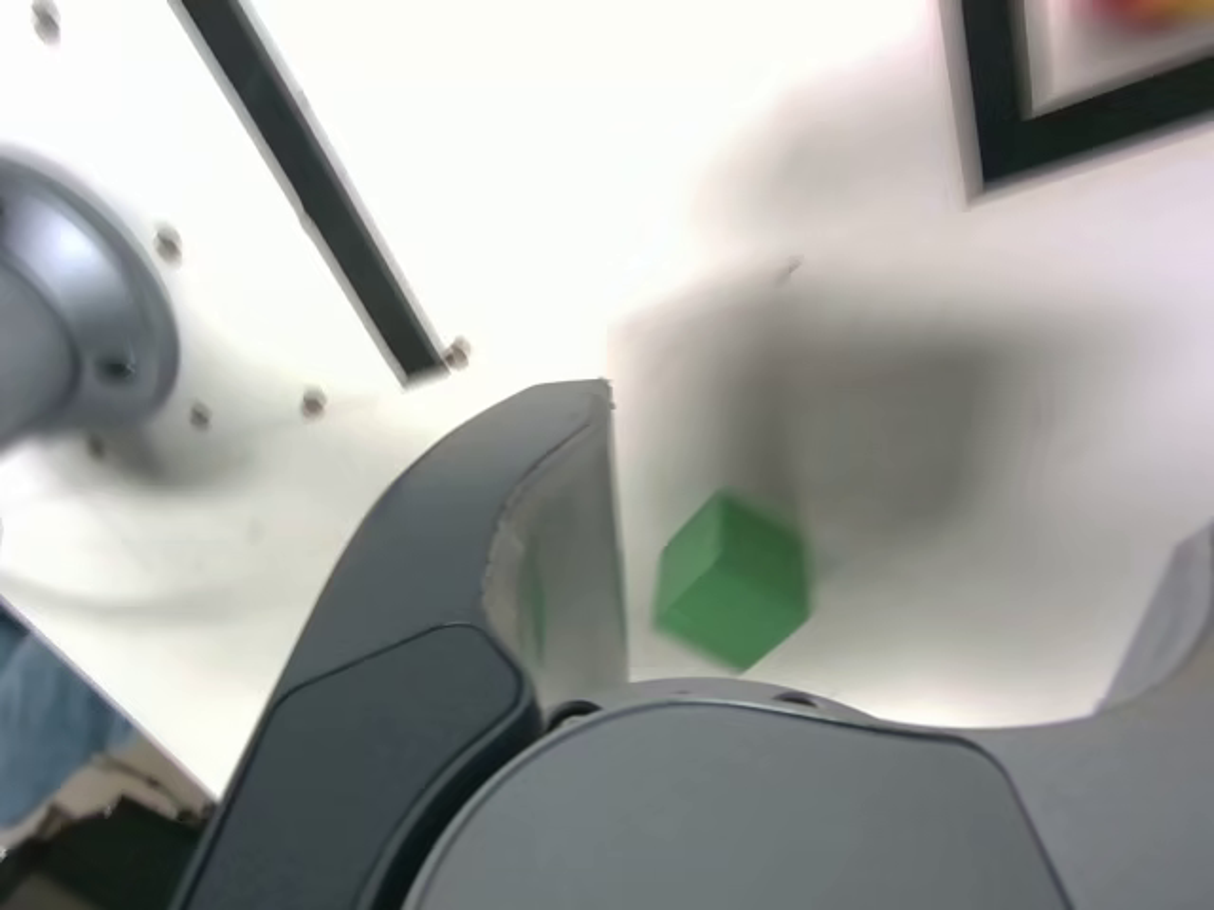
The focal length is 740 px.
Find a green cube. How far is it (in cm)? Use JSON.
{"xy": [731, 573], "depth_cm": 24.0}
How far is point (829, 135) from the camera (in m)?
0.198
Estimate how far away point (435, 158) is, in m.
0.218
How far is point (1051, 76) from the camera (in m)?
0.183
